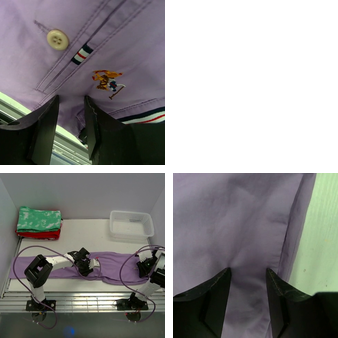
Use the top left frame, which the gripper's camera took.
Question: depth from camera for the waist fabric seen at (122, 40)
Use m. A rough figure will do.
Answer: 0.09 m.

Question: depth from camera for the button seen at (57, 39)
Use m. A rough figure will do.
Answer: 0.10 m.

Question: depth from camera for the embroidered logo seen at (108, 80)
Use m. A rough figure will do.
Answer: 0.12 m.

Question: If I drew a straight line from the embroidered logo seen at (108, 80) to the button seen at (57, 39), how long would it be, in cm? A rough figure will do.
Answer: 5 cm.

